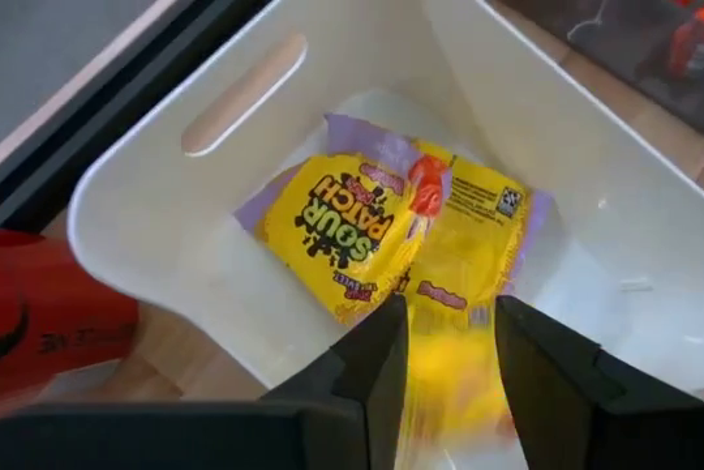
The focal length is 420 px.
### How far the fingers are from the blurred yellow packet @ (450, 392)? I need it in millimetres.
75 mm

### Is the gripper to the left of the red can @ (33, 313) in the image?
no

